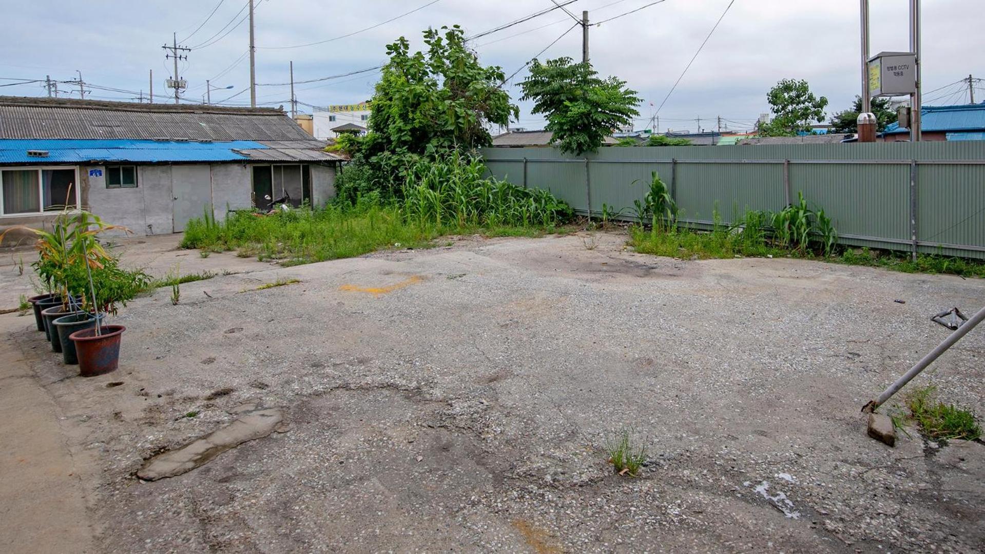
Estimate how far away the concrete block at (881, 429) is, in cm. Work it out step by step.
Opposite edges: (886, 414), (886, 445)
True size ≈ 19.0 cm
Size in the image = 445 - 414 = 31 px
Focal length ≈ 720 px
Distance = focal length · true size / size in the image = 720 · 19.0 / 31 = 441.3 cm
